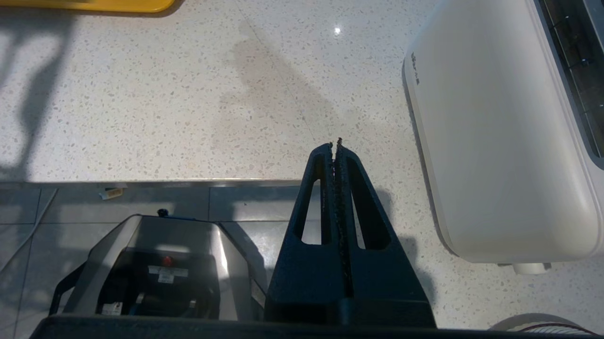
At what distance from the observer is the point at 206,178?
1.030ft

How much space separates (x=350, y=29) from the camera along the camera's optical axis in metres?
0.36

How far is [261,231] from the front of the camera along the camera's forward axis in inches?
42.75

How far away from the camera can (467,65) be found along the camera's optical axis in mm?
232

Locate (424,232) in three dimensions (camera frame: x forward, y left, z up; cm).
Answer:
(31.7, -12.6, -6.5)

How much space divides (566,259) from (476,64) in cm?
14.1

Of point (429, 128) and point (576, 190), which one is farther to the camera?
point (429, 128)

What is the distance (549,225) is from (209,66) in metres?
0.34

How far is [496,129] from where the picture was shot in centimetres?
21.2

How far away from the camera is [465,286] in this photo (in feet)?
1.01

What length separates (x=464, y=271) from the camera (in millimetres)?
311

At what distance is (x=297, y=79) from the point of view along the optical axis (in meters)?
0.35

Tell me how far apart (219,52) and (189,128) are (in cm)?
9.5

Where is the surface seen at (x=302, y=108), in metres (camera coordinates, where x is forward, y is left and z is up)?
(0.338, 0.001, 0.070)

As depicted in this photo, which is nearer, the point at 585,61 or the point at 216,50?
the point at 585,61

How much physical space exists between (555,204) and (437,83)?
0.14 meters

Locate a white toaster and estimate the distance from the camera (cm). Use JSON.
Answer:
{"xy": [495, 141], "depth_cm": 21.4}
